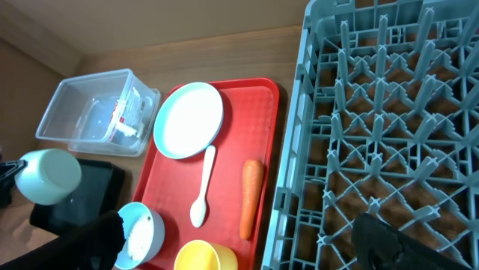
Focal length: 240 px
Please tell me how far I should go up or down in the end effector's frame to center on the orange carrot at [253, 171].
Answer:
down: 0.154 m
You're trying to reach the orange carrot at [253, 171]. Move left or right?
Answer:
right
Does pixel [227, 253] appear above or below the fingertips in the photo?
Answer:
below
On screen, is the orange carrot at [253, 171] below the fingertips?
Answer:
no
